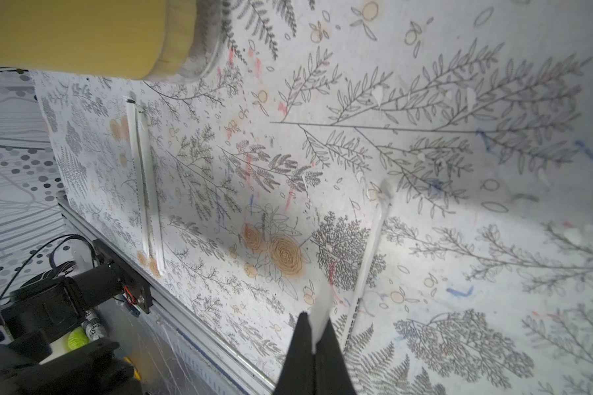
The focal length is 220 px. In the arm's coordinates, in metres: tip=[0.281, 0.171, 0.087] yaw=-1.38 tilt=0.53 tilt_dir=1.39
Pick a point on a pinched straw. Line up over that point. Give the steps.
Pinched straw: at (321, 307)
Going straight down, the gripper lands at: (362, 250)
Error right in the image ≈ 0.002 m
Error up in the image ≈ 0.007 m (measured in the arm's xy plane; from this camera angle, the point appears below the landing spot)
Image right, in the arm's axes = (cos(yaw), sin(yaw)) = (cos(-1.38), sin(-1.38)) = (0.190, -0.982)
Image up, in the arm's axes = (-sin(yaw), cos(yaw)) = (0.982, 0.190)
Move = error right · image right + error up · image up = 0.002 · (0.190, -0.982) + 0.007 · (0.982, 0.190) = (0.007, -0.001) m
Target = tip + move = (0.281, 0.171) + (0.007, -0.001) = (0.288, 0.170) m
Length of the move = √(0.007² + (-0.001)²) = 0.007 m
Lined up before moving (within 0.02 m)? 0.007 < 0.02, so yes
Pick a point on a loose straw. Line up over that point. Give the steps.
Loose straw: at (371, 253)
Going straight down, the gripper lands at: (362, 250)
Error right in the image ≈ 0.006 m
Error up in the image ≈ 0.002 m
Image right, in the arm's axes = (cos(yaw), sin(yaw)) = (cos(-1.38), sin(-1.38)) = (0.190, -0.982)
Image up, in the arm's axes = (-sin(yaw), cos(yaw)) = (0.982, 0.190)
Move = error right · image right + error up · image up = 0.006 · (0.190, -0.982) + 0.002 · (0.982, 0.190) = (0.003, -0.006) m
Target = tip + move = (0.281, 0.171) + (0.003, -0.006) = (0.284, 0.165) m
Length of the move = √(0.003² + (-0.006)²) = 0.007 m
Lined up before moving (within 0.02 m)? 0.007 < 0.02, so yes
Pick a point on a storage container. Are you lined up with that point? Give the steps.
Storage container: at (86, 34)
Going straight down, the gripper lands at: (362, 250)
Error right in the image ≈ -0.131 m
Error up in the image ≈ 0.119 m
Image right, in the arm's axes = (cos(yaw), sin(yaw)) = (cos(-1.38), sin(-1.38)) = (0.190, -0.982)
Image up, in the arm's axes = (-sin(yaw), cos(yaw)) = (0.982, 0.190)
Move = error right · image right + error up · image up = -0.131 · (0.190, -0.982) + 0.119 · (0.982, 0.190) = (0.092, 0.151) m
Target = tip + move = (0.281, 0.171) + (0.092, 0.151) = (0.373, 0.322) m
Length of the move = √(0.092² + 0.151²) = 0.177 m
Lined up (within 0.02 m)? 0.177 ≥ 0.02, so no
